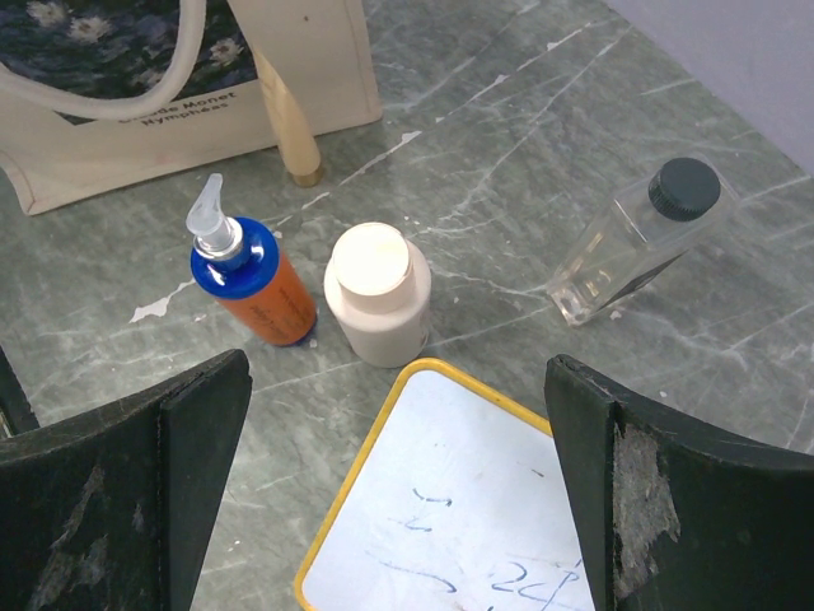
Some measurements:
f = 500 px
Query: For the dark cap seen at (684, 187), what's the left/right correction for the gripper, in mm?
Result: right: 154
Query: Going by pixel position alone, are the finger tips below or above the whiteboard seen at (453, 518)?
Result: Above
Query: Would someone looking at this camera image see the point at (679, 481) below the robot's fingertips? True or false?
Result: True
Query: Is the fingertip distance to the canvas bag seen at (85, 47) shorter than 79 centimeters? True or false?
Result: True
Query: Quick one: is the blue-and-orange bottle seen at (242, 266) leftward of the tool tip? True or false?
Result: True
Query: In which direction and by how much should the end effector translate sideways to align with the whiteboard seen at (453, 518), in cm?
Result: right: 2.5
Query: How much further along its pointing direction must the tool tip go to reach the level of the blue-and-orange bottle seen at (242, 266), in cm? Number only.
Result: 12.9
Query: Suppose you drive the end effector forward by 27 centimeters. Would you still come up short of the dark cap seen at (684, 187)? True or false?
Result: False
